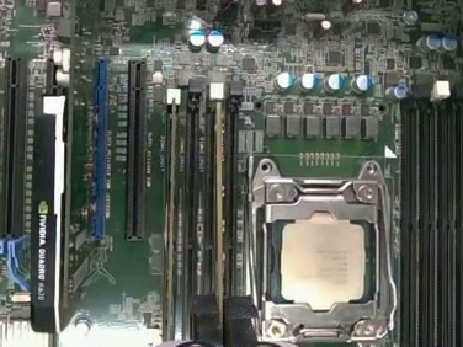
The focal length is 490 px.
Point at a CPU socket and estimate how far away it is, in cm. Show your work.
Position in the image: (319, 238)
Edge pixels: (319, 339), (325, 178)
Size in pixels = sqrt((325 - 319)^2 + (339 - 178)^2) = 161 px
True size ≈ 8.3 cm
Distance = focal length * true size / size in pixels = 490 * 8.3 / 161 = 25.3 cm
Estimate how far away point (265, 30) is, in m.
0.25
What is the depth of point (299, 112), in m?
0.26
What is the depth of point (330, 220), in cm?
25.0
